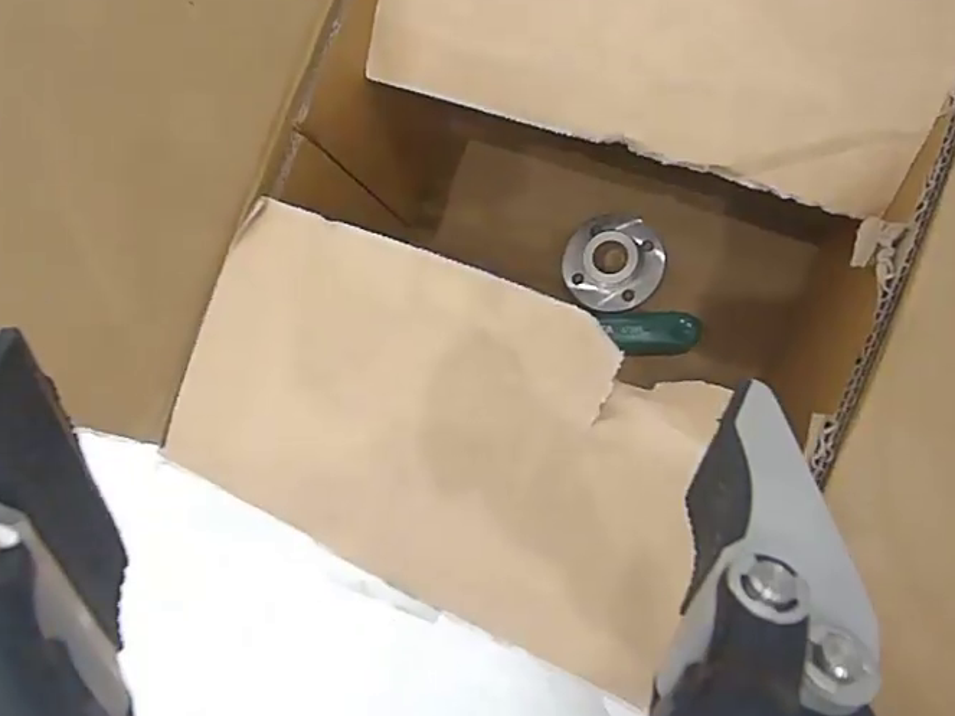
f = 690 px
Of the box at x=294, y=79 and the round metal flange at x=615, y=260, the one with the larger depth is the round metal flange.
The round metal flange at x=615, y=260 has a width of 0.057 metres.
